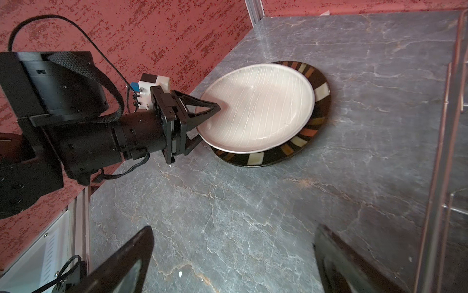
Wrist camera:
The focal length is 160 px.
<question>tcp to the white plate at (x=258, y=106) along the approach axis, how far
I need it in inches. Digits only.</question>
<answer>9.4</answer>
<question>The dark-rimmed striped plate at (x=299, y=143): how far in front of the fingers, along the direction the hand points? I need it in inches. Digits only.</question>
<answer>5.6</answer>
<question>What planar nudge makes the fingers point straight at the white plate at (x=258, y=106)? I need it in inches. Digits only. Count right and down as positive.</question>
<answer>[2.2, -0.2]</answer>
<question>How much do the fingers need to go left or right to get in line with the dark-rimmed striped plate at (x=299, y=143)? I need it in inches. Digits only. Positive means right.</question>
<answer>3.9</answer>
